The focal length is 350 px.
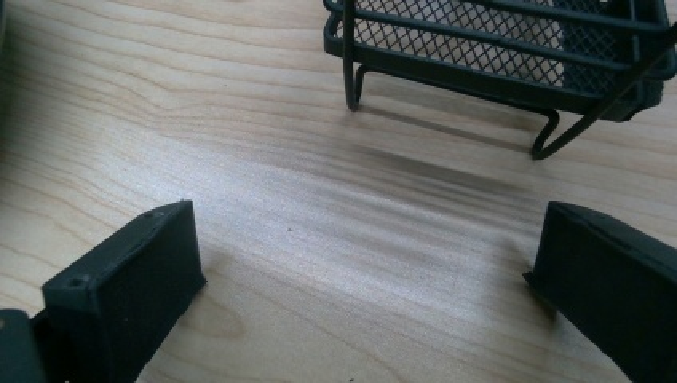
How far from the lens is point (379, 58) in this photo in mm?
91

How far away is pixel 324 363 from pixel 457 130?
0.083 meters

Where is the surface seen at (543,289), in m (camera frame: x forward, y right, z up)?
(0.089, 0.053, -0.025)

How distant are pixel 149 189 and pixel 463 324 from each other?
0.100 m

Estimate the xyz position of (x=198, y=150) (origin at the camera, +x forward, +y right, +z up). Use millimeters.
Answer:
(114, -46, 13)

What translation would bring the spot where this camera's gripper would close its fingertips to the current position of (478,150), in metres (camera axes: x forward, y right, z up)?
(0.001, 0.038, 0.020)

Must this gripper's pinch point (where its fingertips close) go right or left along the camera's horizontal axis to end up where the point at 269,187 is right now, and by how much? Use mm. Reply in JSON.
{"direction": "left", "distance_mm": 30}

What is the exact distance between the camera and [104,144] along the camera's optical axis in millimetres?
115

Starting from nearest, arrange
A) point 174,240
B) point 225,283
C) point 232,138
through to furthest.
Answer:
1. point 174,240
2. point 225,283
3. point 232,138

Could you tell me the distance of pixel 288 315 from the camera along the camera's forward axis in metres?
0.091

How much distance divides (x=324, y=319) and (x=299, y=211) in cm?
3.2

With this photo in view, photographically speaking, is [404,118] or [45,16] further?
[45,16]

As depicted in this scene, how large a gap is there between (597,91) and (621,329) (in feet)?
0.192

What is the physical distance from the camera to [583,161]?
0.367 ft

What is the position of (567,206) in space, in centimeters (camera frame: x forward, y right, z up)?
(7.7, 5.2, -0.3)

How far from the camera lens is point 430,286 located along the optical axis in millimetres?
94

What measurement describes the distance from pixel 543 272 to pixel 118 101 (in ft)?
0.472

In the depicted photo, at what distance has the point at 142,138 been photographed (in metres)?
0.117

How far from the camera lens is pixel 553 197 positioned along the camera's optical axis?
0.348ft

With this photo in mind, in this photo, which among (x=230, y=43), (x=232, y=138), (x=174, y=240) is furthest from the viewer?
(x=230, y=43)

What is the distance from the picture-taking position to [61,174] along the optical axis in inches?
4.34

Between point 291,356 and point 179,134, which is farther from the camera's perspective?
point 179,134

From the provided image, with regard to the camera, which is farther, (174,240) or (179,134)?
(179,134)

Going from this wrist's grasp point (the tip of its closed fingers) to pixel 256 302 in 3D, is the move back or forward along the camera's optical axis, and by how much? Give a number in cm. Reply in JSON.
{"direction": "back", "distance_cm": 2.0}

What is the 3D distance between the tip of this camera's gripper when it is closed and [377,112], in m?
0.035

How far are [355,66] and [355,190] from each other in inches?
2.01

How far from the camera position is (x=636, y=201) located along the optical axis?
4.15 inches
